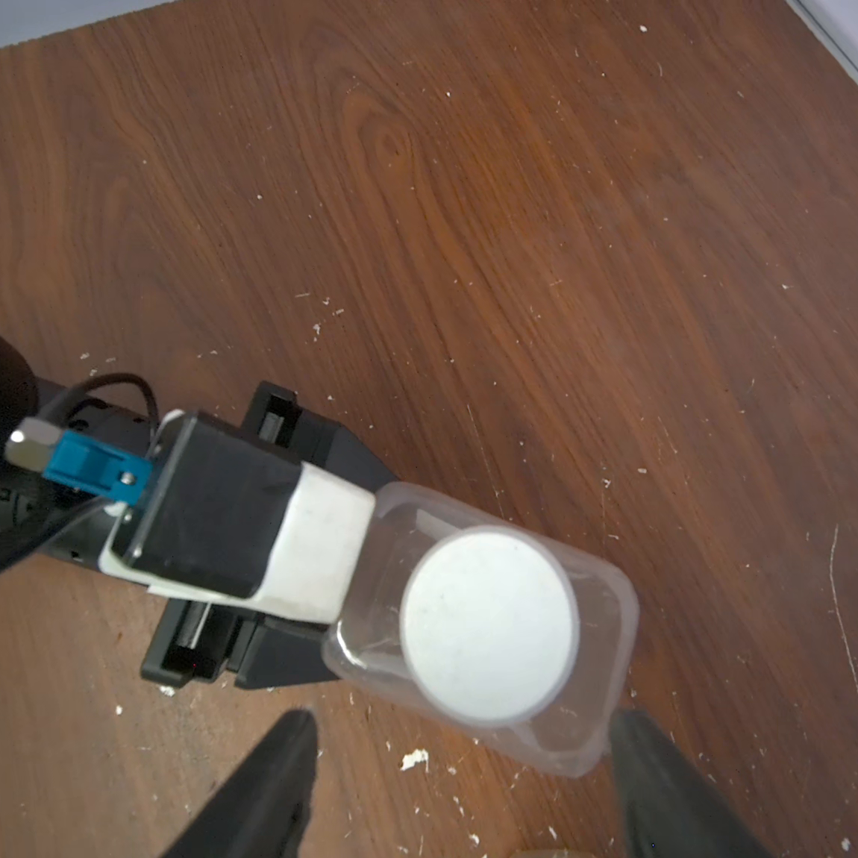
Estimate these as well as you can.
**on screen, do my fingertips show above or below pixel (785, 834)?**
Above.

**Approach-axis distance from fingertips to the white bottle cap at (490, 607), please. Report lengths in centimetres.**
2.4 centimetres.

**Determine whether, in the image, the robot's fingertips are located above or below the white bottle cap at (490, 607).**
Below.

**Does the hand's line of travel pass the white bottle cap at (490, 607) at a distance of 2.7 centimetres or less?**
Yes.

